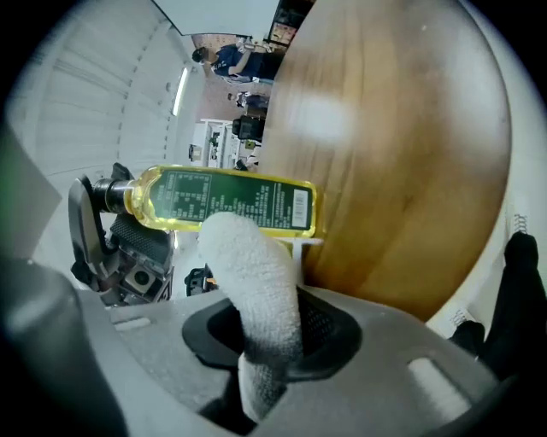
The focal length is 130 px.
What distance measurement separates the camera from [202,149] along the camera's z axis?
2.57m

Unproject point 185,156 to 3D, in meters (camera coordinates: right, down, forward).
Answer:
(-2.560, -1.818, 3.070)

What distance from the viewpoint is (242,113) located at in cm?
443.9

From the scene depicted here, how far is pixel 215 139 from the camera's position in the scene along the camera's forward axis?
270.6 centimetres

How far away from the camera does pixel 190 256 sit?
3.42 meters

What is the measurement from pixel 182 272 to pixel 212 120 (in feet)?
12.42

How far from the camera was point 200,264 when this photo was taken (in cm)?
323.4

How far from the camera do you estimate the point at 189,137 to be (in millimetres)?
2928

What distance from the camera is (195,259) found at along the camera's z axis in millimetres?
3381

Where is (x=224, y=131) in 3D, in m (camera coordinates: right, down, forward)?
(-1.214, -2.109, 2.634)

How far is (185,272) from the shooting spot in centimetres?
283.1

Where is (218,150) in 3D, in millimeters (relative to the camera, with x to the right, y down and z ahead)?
(-1363, -1665, 2751)

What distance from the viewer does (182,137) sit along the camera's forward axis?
109.27 inches
